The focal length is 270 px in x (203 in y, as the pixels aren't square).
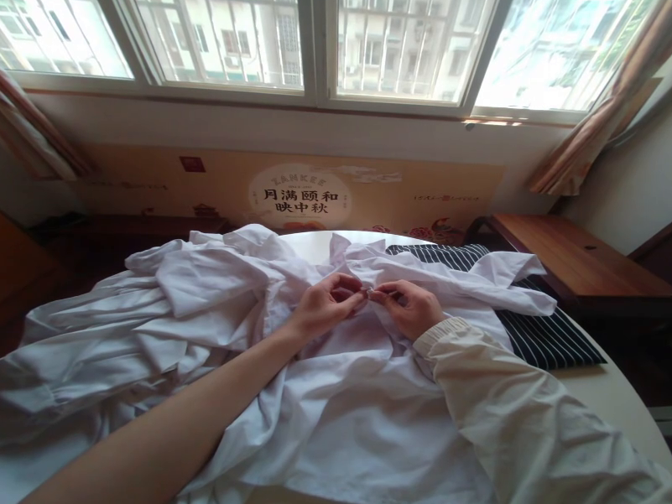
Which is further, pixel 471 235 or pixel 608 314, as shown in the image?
pixel 471 235

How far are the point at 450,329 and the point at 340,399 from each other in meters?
0.178

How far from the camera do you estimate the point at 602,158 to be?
3.707 ft

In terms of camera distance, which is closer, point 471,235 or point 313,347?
point 313,347

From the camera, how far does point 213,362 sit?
1.264 feet

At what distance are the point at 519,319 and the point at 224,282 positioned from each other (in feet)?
1.576

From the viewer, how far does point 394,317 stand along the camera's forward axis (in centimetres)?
38.7

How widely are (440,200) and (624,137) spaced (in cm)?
87.2

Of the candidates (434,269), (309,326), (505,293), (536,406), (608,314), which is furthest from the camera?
(608,314)

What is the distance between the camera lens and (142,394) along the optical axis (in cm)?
33.3

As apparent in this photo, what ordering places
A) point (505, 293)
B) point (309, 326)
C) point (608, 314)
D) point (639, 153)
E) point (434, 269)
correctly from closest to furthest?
point (309, 326) → point (505, 293) → point (434, 269) → point (608, 314) → point (639, 153)

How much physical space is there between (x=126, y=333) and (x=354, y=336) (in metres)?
0.294

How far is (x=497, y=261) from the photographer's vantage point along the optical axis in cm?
50.6

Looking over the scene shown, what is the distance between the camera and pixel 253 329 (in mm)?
405

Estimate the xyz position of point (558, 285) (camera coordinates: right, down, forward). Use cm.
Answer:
(80.2, 16.0, 87.7)

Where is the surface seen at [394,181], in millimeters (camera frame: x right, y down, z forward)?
(309, -489, 1357)

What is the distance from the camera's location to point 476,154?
1241 millimetres

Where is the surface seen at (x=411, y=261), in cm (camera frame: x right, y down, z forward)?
(15.3, 2.4, 51.9)

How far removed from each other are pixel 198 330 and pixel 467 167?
1453 mm

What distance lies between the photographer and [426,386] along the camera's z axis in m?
0.326

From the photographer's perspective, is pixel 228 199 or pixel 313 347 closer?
pixel 313 347

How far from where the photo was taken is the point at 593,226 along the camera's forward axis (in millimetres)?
1168

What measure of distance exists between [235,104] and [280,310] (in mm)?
1293
